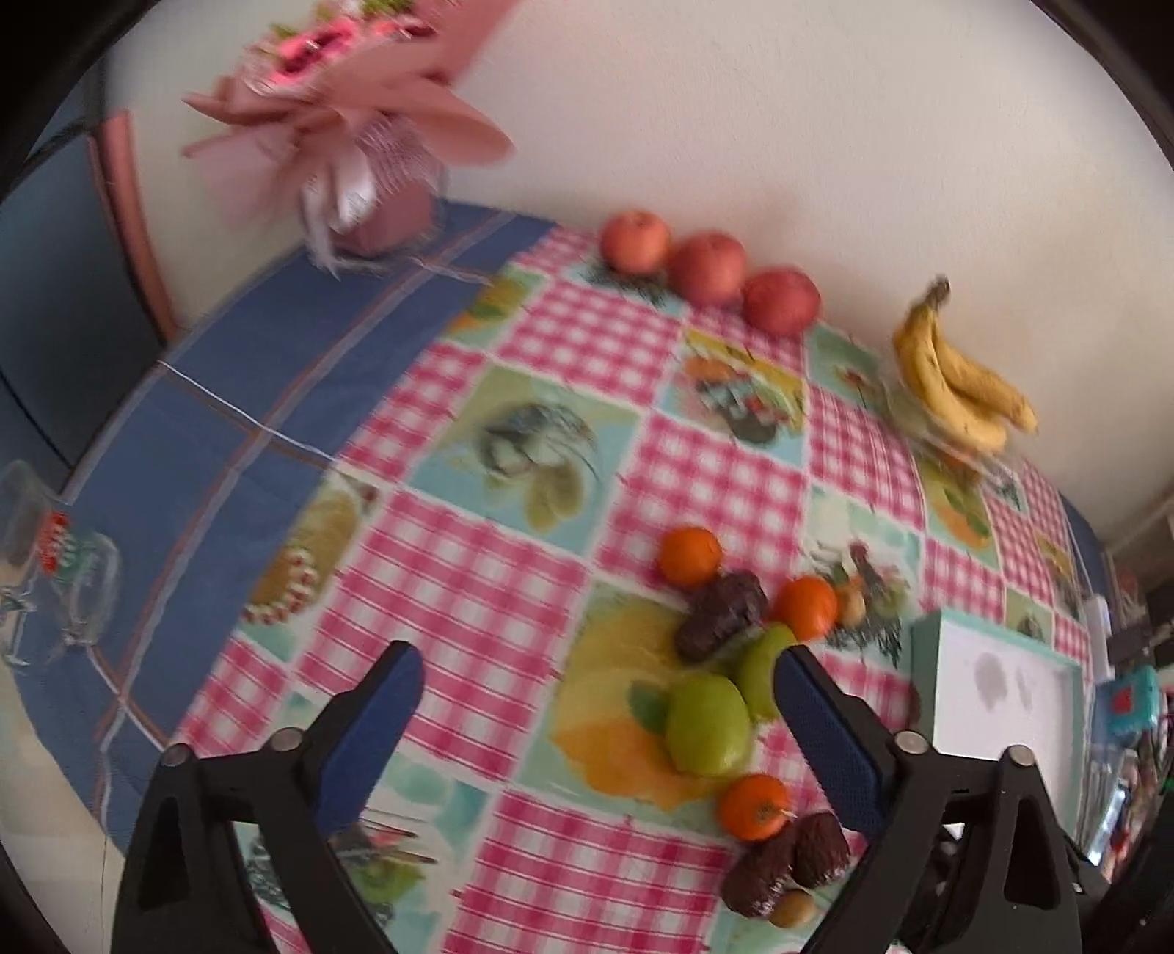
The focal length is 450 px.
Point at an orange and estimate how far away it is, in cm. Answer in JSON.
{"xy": [690, 551], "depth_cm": 22.9}
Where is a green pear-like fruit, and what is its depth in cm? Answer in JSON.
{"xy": [706, 726], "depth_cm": 18.1}
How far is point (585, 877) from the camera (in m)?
0.163
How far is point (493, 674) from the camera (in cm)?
20.8
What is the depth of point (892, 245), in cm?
32.9
